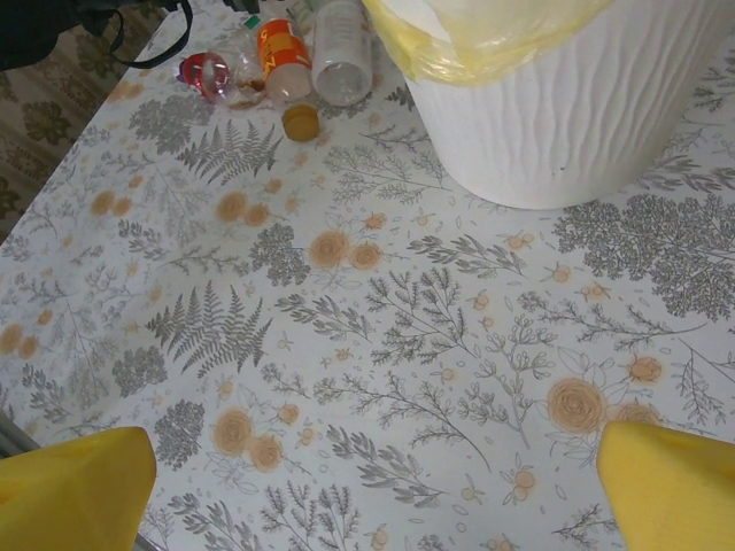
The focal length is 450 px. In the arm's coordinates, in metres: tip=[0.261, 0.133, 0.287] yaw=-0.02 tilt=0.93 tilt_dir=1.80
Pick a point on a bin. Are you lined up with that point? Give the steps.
Bin: pixel (574, 103)
Going straight down, the gripper lands at: (490, 479)
Error right in the image ≈ 0.087 m
Error up in the image ≈ 0.197 m
Image right, in the arm's axes = (cos(yaw), sin(yaw)) = (cos(-0.02), sin(-0.02)) = (1.000, -0.020)
Image up, in the arm's axes = (-sin(yaw), cos(yaw)) = (0.020, 1.000)
Move = error right × image right + error up × image up = 0.087 × (1.000, -0.020) + 0.197 × (0.020, 1.000) = (0.091, 0.195) m
Goal = tip + move = (0.261, 0.133) + (0.091, 0.195) = (0.352, 0.328) m
Length of the move = √(0.091² + 0.195²) = 0.215 m
Lined up (within 0.02 m)? 0.215 ≥ 0.02, so no
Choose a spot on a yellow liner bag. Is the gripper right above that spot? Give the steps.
Yellow liner bag: pixel (482, 46)
Going straight down, the gripper lands at: (490, 479)
Error right in the image ≈ 0.039 m
Error up in the image ≈ 0.199 m
Image right, in the arm's axes = (cos(yaw), sin(yaw)) = (cos(-0.02), sin(-0.02)) = (1.000, -0.020)
Image up, in the arm's axes = (-sin(yaw), cos(yaw)) = (0.020, 1.000)
Move = error right × image right + error up × image up = 0.039 × (1.000, -0.020) + 0.199 × (0.020, 1.000) = (0.043, 0.198) m
Goal = tip + move = (0.261, 0.133) + (0.043, 0.198) = (0.304, 0.331) m
Length of the move = √(0.043² + 0.198²) = 0.203 m
Lined up (within 0.02 m)? 0.203 ≥ 0.02, so no
